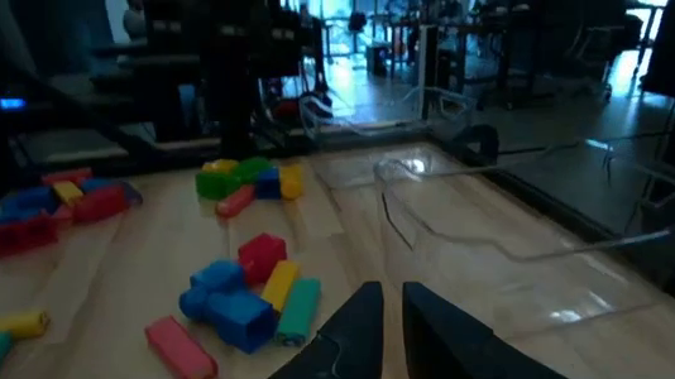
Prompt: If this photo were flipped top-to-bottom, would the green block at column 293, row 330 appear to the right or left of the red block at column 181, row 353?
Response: right

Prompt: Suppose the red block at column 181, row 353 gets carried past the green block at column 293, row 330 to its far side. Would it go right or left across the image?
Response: right

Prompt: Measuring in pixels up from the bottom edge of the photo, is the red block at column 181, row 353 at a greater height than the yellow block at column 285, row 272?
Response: no

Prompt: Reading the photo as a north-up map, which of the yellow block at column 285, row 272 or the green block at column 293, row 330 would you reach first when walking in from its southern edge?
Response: the green block

